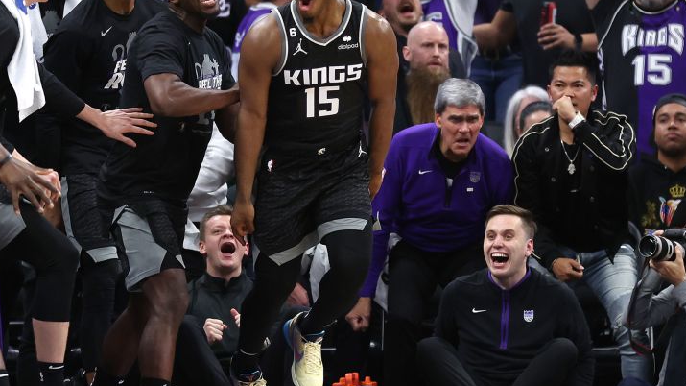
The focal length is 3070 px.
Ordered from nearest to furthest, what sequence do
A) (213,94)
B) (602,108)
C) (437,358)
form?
(213,94)
(437,358)
(602,108)

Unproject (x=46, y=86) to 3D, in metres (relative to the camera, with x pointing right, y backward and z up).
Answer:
(-1.40, -14.48, 0.50)

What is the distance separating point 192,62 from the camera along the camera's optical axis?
14.9m

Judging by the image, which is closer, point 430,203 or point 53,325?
point 53,325

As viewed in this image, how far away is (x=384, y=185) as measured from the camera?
18501 mm

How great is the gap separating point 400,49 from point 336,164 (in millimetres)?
6379

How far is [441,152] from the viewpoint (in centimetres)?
1854

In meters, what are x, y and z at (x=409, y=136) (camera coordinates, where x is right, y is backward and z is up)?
(0.41, -18.82, 0.34)

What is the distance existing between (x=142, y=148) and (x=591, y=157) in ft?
13.6

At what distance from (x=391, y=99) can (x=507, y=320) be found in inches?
112

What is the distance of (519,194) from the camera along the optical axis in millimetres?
18491

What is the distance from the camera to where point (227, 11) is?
852 inches

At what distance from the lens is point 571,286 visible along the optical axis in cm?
1840

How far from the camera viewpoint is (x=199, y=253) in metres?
18.5

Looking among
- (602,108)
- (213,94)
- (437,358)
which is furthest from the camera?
(602,108)

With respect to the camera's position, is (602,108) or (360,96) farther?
(602,108)

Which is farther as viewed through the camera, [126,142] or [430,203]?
[430,203]

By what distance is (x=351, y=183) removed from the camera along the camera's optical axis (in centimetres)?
1453

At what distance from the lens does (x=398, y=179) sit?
18499mm

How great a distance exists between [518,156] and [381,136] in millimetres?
3842

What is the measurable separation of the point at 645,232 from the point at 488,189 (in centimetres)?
100

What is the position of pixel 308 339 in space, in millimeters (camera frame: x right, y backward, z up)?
(-171, -15254, -726)

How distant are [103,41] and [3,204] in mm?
1652
